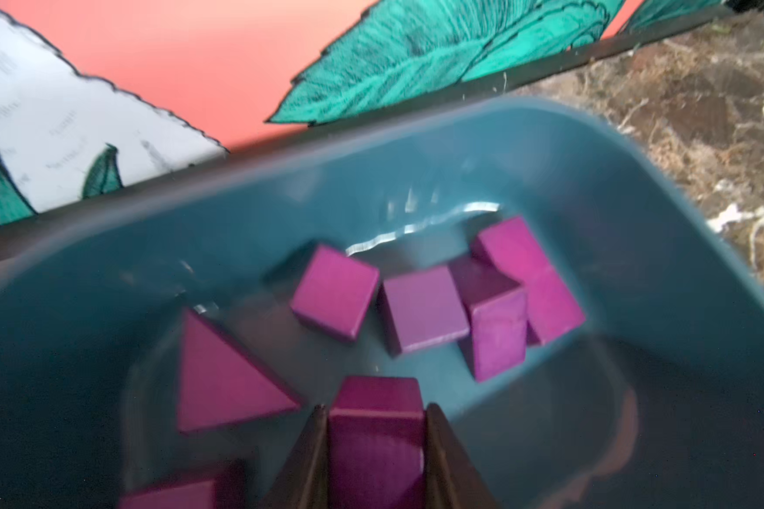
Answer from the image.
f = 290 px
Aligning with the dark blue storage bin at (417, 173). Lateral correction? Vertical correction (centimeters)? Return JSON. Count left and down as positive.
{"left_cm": -1.9, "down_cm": -5.8}
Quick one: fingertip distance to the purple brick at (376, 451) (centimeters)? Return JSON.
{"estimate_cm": 1.7}
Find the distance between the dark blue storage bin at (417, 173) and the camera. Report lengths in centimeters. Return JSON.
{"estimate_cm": 13.6}
